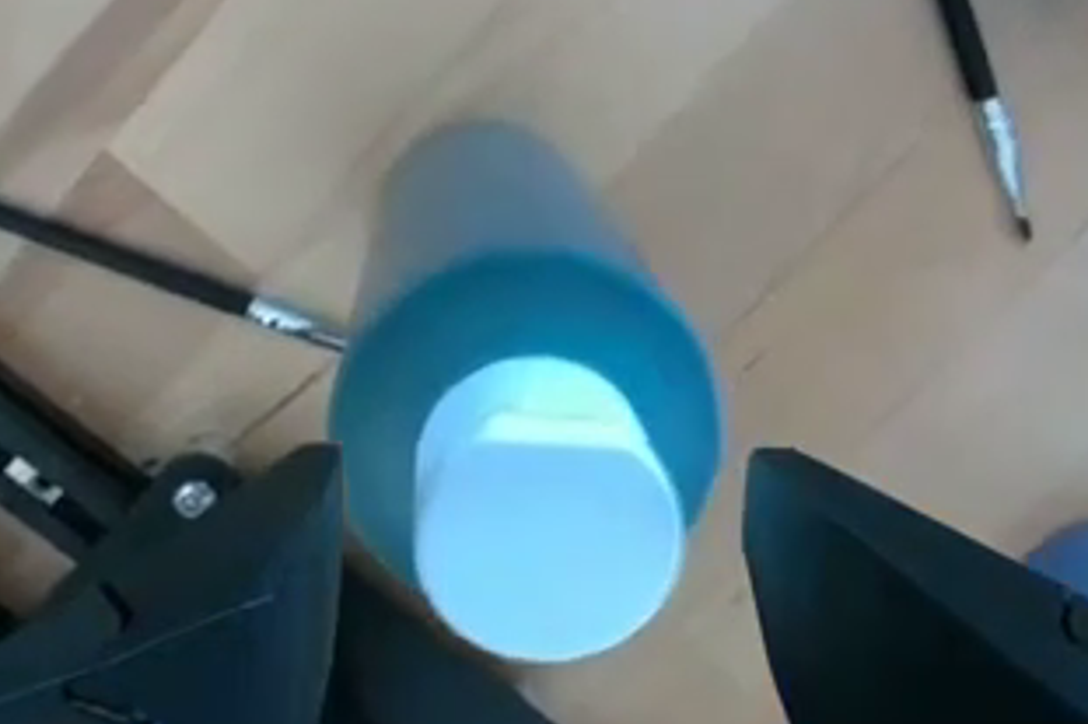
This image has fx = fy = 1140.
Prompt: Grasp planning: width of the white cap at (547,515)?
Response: 2.6 cm

